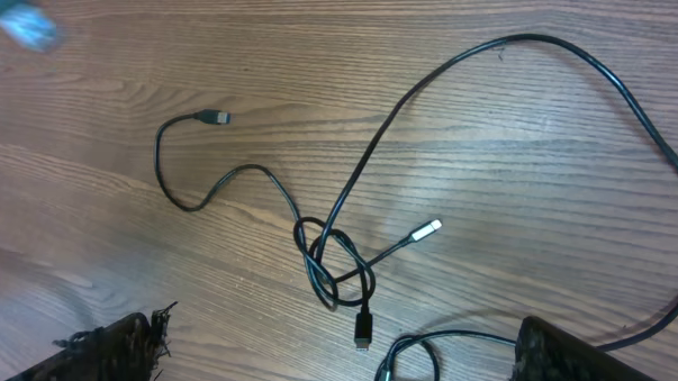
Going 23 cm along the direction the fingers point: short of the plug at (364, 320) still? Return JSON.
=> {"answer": false}
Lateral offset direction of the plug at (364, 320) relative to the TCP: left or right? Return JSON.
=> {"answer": "right"}
